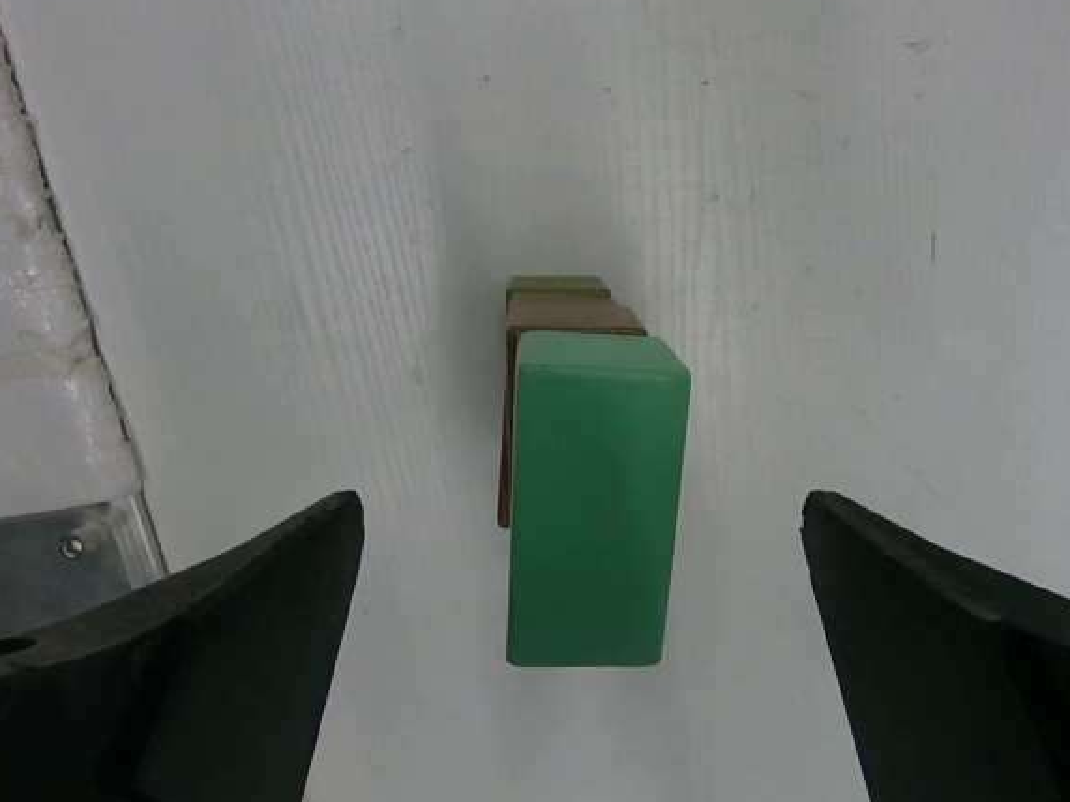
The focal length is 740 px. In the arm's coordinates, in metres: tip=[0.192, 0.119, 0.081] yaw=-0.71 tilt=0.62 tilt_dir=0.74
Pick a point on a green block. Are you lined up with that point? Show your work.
Green block: at (600, 400)
Where the gripper would land if lowered straight down: (589, 489)
Offset right in the image ≈ 0.001 m
Offset up in the image ≈ 0.025 m
Image right, in the arm's axes = (cos(yaw), sin(yaw)) = (cos(-0.71), sin(-0.71)) = (0.758, -0.652)
Image up, in the arm's axes = (-sin(yaw), cos(yaw)) = (0.652, 0.758)
Move = offset right × image right + offset up × image up = 0.001 × (0.758, -0.652) + 0.025 × (0.652, 0.758) = (0.017, 0.018) m
Goal = tip + move = (0.192, 0.119) + (0.017, 0.018) = (0.209, 0.137) m
Length of the move = √(0.017² + 0.018²) = 0.025 m
Lined up (within 0.02 m)? 0.025 ≥ 0.02, so no
